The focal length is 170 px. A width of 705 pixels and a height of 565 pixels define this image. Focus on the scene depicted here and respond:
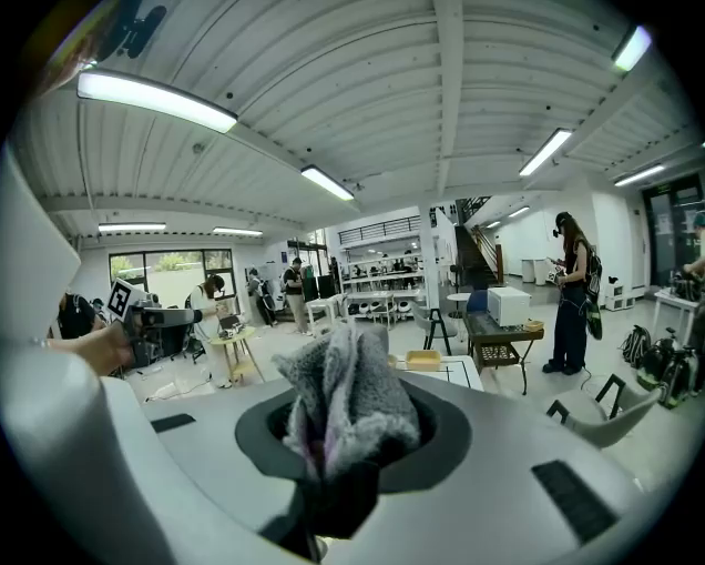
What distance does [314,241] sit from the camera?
5904 millimetres

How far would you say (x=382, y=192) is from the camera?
3.663m

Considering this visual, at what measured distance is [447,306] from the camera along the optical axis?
4233mm

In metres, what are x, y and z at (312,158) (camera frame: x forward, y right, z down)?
(2.122, -0.597, -1.833)

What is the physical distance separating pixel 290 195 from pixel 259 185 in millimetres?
752

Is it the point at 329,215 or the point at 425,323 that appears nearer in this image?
the point at 425,323

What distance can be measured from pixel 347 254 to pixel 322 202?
4.989ft

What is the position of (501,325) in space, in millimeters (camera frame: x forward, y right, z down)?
(1114, 1263, 360)

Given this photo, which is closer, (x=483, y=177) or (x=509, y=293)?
(x=509, y=293)

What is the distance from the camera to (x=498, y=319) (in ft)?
3.817

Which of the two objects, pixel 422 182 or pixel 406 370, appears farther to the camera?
pixel 422 182

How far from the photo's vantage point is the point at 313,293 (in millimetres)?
3467

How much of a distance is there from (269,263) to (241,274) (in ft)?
3.450

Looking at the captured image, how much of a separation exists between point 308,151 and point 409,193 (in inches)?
108.82

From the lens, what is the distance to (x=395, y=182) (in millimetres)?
3195

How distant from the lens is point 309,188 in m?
2.991

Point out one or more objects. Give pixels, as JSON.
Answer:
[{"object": "cloth", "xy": [346, 411]}]

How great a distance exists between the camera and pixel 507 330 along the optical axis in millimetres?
1068
